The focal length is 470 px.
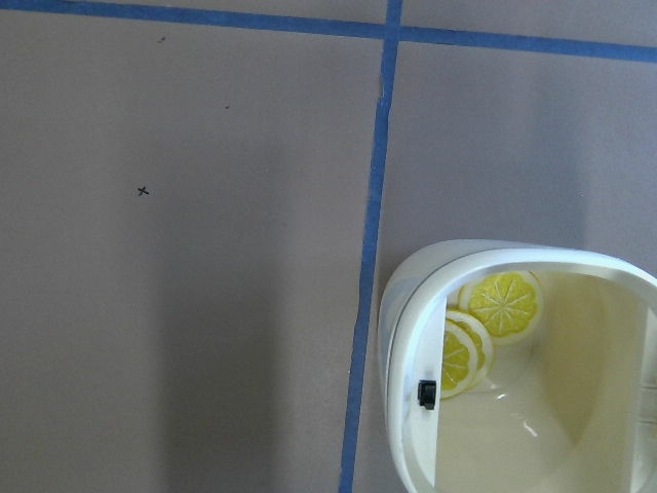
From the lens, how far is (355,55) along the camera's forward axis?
1.083ft

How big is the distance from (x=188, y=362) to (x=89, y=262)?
10.2 centimetres

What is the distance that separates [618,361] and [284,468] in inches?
9.39

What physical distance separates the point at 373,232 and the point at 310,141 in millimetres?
79

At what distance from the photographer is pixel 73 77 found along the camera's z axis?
1.105 feet

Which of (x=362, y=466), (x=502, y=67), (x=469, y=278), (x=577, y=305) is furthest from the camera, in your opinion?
(x=362, y=466)

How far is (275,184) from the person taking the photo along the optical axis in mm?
339

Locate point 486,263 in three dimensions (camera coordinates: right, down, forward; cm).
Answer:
(6.6, 0.8, 20.2)

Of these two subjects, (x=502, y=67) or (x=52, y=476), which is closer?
(x=502, y=67)

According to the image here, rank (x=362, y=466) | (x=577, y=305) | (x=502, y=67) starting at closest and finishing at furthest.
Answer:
(x=577, y=305)
(x=502, y=67)
(x=362, y=466)

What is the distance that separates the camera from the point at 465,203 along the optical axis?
1.102ft

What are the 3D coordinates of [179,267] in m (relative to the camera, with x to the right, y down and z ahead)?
(-0.110, 0.017, 0.346)

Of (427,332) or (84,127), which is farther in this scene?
(84,127)

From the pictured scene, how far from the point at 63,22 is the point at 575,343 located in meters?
0.410

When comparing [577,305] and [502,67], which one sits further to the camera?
[502,67]

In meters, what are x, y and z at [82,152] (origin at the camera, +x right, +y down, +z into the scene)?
(-0.178, -0.066, 0.341)

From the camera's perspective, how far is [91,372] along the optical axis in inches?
13.92

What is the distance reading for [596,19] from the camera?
32.4 cm

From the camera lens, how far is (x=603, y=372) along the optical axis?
269 millimetres

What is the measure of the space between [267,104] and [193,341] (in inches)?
7.08

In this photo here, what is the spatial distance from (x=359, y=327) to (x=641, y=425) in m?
0.176

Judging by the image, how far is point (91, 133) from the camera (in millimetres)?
339

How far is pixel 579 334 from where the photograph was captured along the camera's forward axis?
0.298 m
